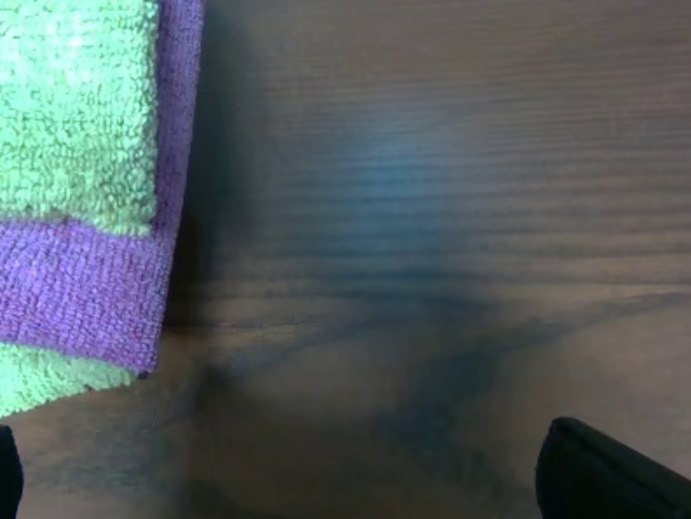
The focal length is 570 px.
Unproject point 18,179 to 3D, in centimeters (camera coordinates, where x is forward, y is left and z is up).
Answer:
(10.8, 6.7, 1.6)

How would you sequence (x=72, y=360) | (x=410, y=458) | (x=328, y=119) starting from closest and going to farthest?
(x=72, y=360), (x=410, y=458), (x=328, y=119)

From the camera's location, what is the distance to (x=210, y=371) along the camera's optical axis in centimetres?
17.9

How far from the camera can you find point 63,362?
0.144 m

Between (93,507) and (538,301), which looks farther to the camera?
(538,301)

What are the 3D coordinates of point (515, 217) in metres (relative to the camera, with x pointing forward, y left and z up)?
(0.206, -0.058, 0.015)

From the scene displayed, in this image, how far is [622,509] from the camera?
7.4cm

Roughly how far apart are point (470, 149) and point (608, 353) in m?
0.084

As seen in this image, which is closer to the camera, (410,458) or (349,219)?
(410,458)

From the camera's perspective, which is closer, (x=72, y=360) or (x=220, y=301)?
(x=72, y=360)

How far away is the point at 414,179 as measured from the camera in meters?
0.212

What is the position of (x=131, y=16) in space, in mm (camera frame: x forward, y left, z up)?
(112, 44, 51)

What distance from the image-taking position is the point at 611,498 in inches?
2.98

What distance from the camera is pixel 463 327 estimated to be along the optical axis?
7.41 inches

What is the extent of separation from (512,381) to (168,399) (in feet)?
0.350

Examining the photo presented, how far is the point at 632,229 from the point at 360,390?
10.8 centimetres

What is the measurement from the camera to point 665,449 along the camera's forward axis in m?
0.174

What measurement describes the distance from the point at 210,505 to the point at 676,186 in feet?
0.620

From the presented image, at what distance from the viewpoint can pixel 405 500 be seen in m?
0.166

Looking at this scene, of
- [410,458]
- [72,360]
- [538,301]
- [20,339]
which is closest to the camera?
[20,339]

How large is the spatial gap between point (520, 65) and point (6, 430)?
8.73 inches

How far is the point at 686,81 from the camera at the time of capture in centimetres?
23.4

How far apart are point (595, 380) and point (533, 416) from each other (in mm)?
23
